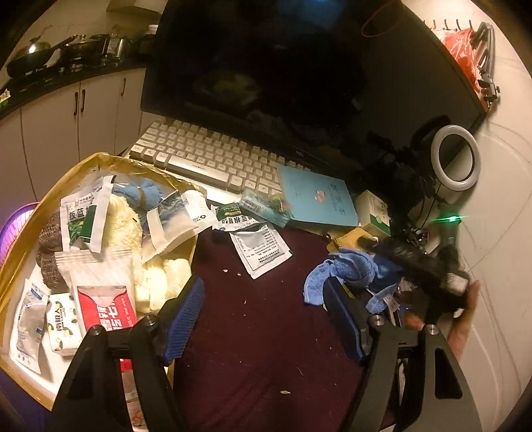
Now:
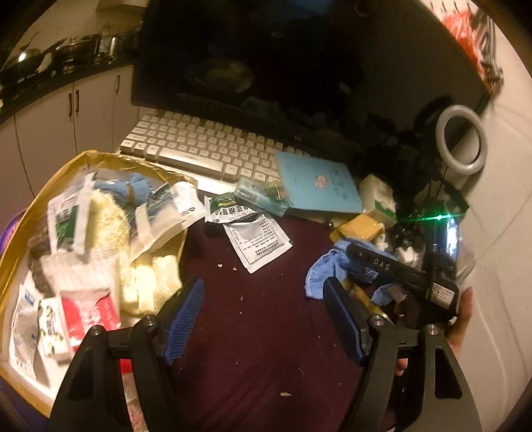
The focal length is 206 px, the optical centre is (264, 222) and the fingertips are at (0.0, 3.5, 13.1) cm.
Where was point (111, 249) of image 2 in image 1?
[126, 249]
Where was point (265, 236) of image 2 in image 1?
[267, 245]
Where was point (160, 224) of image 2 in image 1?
[173, 229]
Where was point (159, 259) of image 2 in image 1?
[170, 262]
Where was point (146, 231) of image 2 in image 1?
[159, 235]
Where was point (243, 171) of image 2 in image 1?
[247, 183]
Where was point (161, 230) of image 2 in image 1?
[174, 234]
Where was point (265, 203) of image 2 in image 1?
[268, 215]
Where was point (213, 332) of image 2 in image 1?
[215, 333]
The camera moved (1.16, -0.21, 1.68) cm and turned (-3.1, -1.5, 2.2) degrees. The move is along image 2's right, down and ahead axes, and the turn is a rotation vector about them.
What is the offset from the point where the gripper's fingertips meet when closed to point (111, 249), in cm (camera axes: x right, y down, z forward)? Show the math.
Match in image 1: (126, 249)
Lens distortion: too large to triangulate
Depth ≈ 13.4 cm
Right of the camera ≈ -12.6 cm
Down from the camera ≈ 2.2 cm
Offset = (right, down, depth) − fingertips = (-12.6, 2.2, 13.4) − (0.0, 3.5, 13.1) = (-12.6, -1.3, 0.3) cm
Between the fingers? no
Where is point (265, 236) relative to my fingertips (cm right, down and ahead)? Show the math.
Match in image 1: (267, 245)
Lens distortion: small
With the camera's turn undone = (267, 245) rotated by (3.1, 1.5, -2.2) degrees = (273, 234)
Shift in x = 273 − 265 = 8 px, too small to triangulate
Depth ≈ 26.9 cm
Right of the camera = (x − centre x) × depth ÷ focal length = (265 − 264) × 26.9 ÷ 206 = 0.1 cm
Down from the camera = (y − centre y) × depth ÷ focal length = (236 − 222) × 26.9 ÷ 206 = 1.8 cm
Offset = (right, down, depth) − fingertips = (0.1, 1.8, 26.9) − (0.0, 3.5, 13.1) = (0.1, -1.7, 13.8) cm
Between the fingers? no
